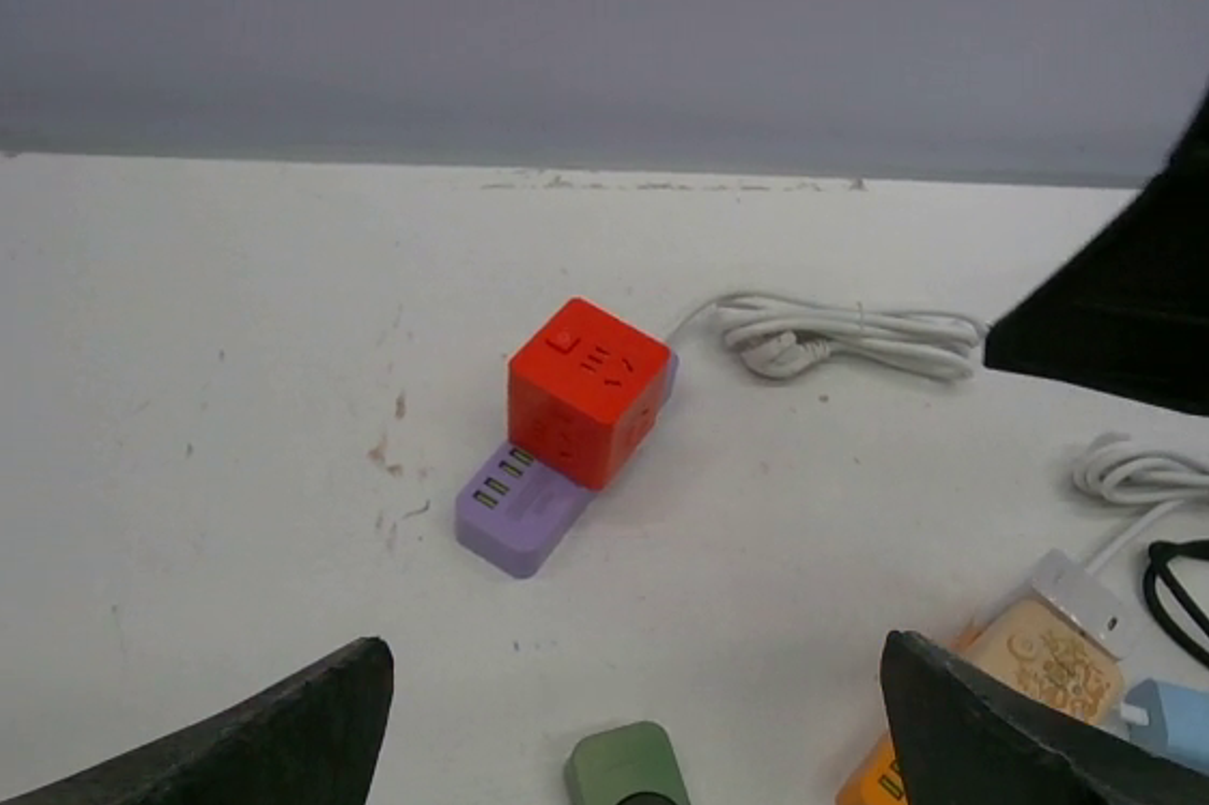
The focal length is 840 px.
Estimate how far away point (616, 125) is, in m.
0.615
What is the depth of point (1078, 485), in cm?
52.5
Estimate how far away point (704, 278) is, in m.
0.565
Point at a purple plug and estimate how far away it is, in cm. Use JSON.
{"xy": [515, 511], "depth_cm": 41.6}
